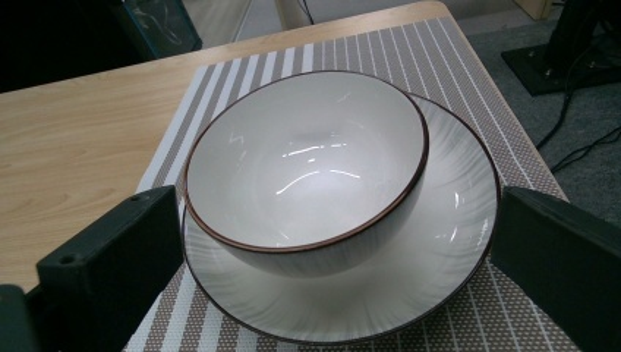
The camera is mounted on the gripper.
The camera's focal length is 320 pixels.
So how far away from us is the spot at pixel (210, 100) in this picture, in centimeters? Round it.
34 cm.

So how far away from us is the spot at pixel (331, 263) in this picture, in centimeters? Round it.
12 cm.

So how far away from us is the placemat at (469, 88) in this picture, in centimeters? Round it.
26 cm.

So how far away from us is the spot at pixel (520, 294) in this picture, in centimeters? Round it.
16 cm.

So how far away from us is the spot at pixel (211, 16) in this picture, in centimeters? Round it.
246 cm.

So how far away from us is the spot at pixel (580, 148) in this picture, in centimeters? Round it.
97 cm.

